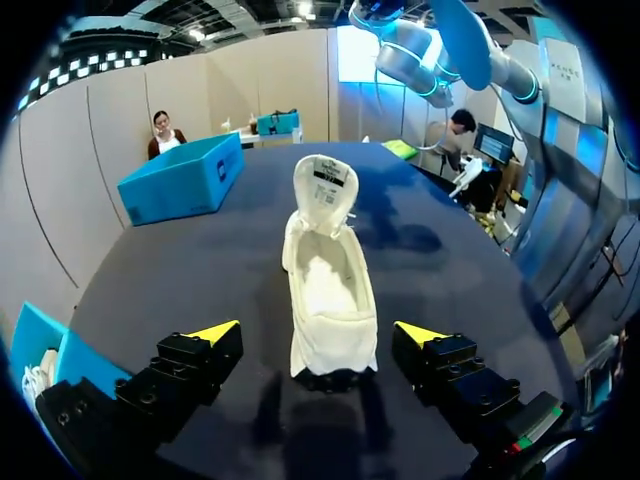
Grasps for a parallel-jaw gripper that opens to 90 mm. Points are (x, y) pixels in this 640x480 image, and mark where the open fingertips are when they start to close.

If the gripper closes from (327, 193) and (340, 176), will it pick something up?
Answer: Yes

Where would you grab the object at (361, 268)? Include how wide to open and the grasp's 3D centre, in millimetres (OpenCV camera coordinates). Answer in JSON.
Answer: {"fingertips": [[290, 307], [358, 303]], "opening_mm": 86, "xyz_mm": [8, 77, 259]}

